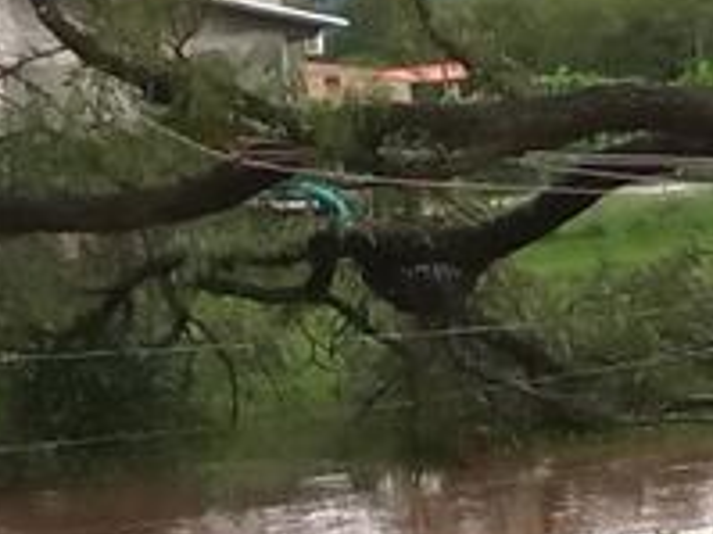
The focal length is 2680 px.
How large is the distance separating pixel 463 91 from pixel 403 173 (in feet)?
3.79

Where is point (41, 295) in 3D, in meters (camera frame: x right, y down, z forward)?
(-2.04, 0.19, 17.83)

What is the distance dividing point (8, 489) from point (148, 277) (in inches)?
67.6

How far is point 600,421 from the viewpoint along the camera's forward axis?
18.1 meters

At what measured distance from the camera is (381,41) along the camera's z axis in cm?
1595

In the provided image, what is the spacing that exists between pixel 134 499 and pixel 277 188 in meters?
2.47

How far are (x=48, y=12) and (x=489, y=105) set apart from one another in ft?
7.96

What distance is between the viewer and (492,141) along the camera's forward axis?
14.8 metres

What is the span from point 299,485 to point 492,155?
10.8 feet

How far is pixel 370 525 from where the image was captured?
1489cm

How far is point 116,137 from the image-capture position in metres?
16.0

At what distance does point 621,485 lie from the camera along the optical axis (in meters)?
15.5

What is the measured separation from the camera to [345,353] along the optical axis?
747 inches

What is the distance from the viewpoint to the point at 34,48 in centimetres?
1800

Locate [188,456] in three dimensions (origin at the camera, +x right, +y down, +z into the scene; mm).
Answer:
(-1161, 1320, 18807)

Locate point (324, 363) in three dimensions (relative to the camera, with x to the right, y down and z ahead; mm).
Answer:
(-226, 690, 19217)

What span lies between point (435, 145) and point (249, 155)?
3.41 feet

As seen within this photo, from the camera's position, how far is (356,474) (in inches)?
690
